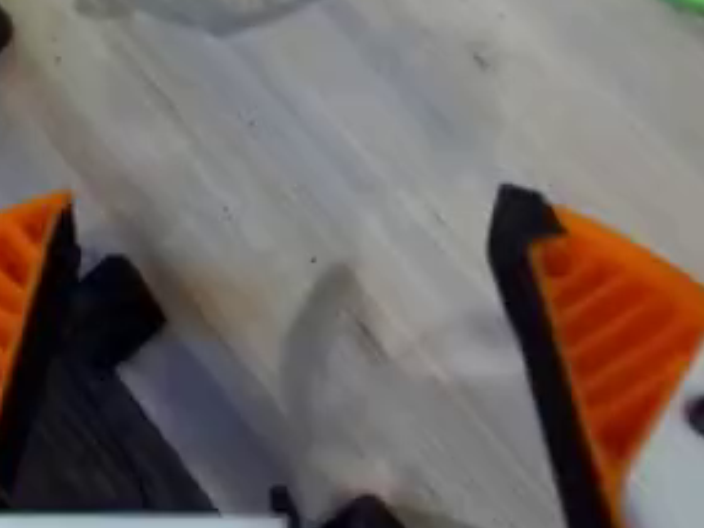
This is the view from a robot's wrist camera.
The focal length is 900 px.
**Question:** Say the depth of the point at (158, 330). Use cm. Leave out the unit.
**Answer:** 45.2

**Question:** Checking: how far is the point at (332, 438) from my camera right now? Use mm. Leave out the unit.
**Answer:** 441

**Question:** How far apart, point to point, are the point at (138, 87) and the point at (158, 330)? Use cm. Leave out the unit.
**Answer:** 12.5

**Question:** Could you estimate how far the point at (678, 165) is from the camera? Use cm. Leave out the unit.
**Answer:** 40.7

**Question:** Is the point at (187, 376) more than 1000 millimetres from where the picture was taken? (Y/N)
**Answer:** N

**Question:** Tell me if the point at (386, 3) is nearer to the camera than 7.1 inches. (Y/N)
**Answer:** N

